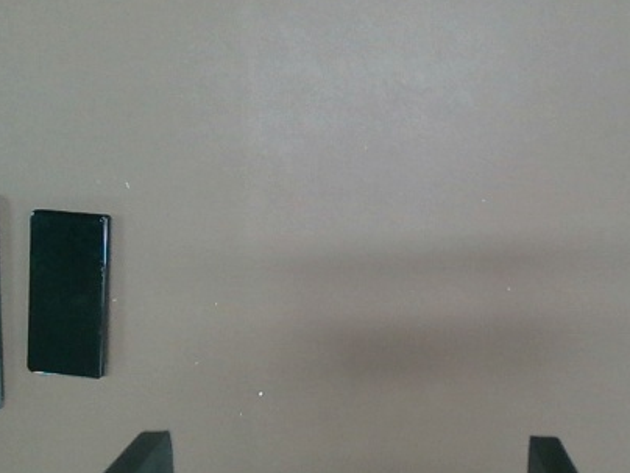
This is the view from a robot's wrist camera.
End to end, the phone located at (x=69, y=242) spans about 15.5 cm.
